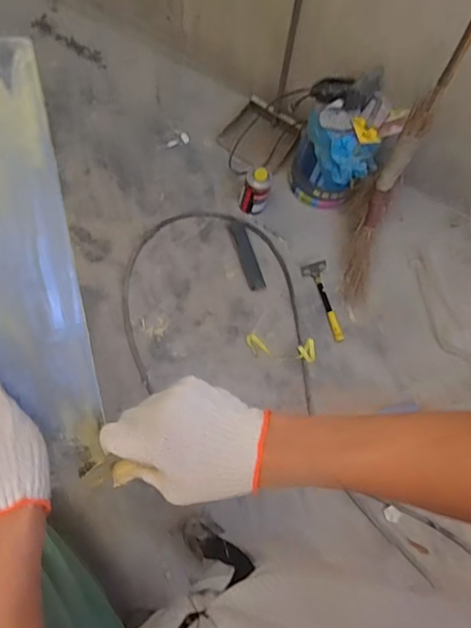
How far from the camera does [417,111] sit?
1.55m

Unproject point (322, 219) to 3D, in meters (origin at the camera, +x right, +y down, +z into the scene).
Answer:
(0.306, -0.335, 1.849)

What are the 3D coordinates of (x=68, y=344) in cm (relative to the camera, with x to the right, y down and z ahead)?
(-13.6, 2.6, 36.9)

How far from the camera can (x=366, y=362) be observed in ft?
5.60

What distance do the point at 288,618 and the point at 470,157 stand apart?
187.3 cm

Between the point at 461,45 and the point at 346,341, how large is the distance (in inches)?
35.03

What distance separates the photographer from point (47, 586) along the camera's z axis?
0.78 metres

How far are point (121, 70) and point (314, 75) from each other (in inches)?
31.34

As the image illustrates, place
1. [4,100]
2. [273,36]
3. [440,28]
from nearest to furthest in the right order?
1. [4,100]
2. [440,28]
3. [273,36]

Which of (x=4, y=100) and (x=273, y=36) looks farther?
(x=273, y=36)

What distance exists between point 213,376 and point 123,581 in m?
0.67

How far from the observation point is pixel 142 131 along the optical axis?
1.93m

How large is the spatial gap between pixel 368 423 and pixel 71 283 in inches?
9.93

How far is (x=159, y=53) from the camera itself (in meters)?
2.12

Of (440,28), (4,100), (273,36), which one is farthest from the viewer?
(273,36)

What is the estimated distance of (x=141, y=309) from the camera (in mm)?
1610

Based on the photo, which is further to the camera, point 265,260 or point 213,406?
point 265,260

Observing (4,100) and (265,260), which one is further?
(265,260)

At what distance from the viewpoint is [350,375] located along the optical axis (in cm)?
169.9

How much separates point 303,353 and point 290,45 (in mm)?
1067

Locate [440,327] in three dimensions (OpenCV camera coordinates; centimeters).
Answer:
(70.5, 6.2, 176.7)

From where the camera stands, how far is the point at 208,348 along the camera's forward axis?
5.232 feet

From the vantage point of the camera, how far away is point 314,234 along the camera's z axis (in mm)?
1850
